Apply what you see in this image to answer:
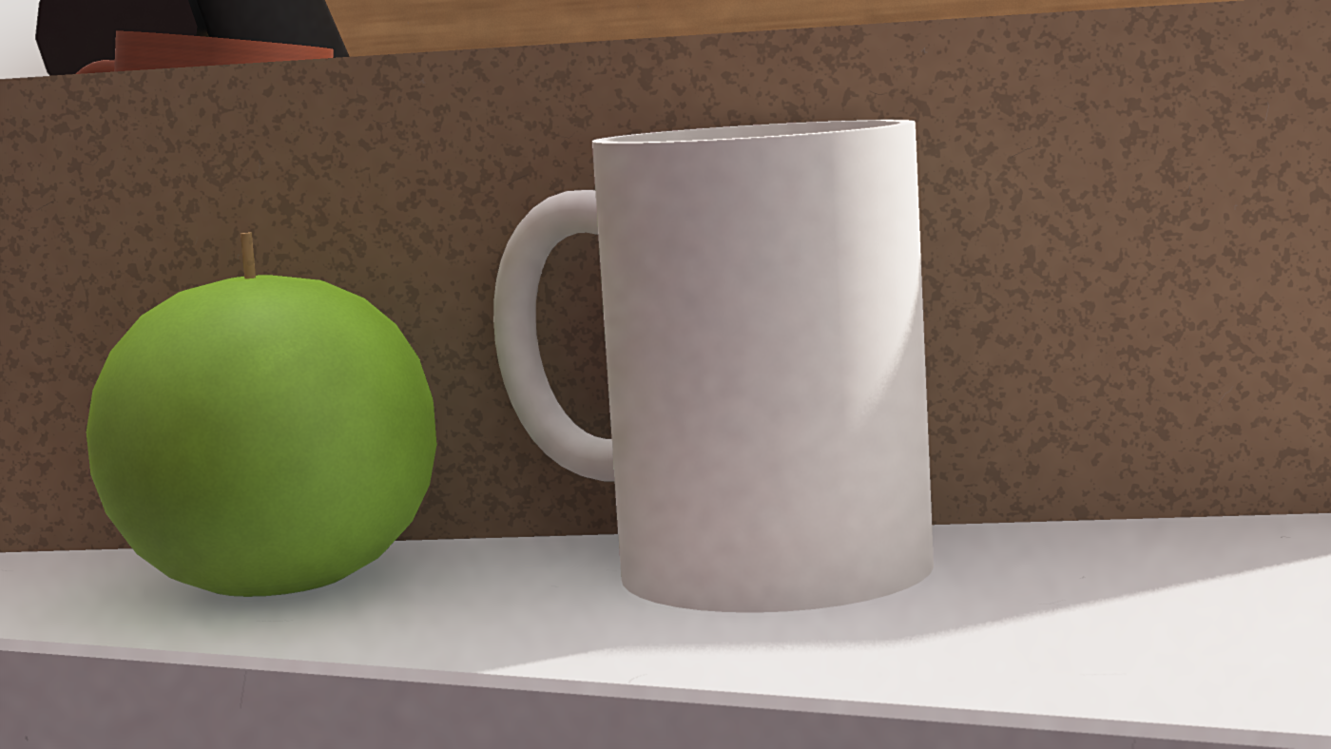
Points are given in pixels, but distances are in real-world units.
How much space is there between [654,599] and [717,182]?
92 millimetres

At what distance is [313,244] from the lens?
501 mm

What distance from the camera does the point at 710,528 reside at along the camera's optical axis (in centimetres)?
42.5

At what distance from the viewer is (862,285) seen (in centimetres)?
42.0

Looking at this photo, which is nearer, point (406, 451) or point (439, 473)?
point (406, 451)

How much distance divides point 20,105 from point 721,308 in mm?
200

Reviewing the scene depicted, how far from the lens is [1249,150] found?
1.538ft

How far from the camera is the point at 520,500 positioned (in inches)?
19.87

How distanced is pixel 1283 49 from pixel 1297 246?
0.045m

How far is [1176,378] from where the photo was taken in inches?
18.86

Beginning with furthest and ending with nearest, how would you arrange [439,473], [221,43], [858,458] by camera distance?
[221,43] → [439,473] → [858,458]

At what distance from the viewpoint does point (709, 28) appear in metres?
1.153

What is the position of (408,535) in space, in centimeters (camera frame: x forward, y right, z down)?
(51.0, -6.4, 4.0)

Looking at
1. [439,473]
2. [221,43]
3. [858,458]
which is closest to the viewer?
[858,458]

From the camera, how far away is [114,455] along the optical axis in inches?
17.23

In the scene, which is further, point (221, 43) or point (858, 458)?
point (221, 43)

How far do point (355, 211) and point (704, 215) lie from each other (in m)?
0.119

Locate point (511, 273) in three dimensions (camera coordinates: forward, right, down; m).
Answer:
(0.477, -0.036, -0.024)

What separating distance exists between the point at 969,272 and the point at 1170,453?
64 millimetres

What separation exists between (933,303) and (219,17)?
2.037ft

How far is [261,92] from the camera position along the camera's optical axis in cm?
49.6

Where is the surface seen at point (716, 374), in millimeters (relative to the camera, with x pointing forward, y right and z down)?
(419, 10, 0)

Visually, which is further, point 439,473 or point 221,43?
point 221,43
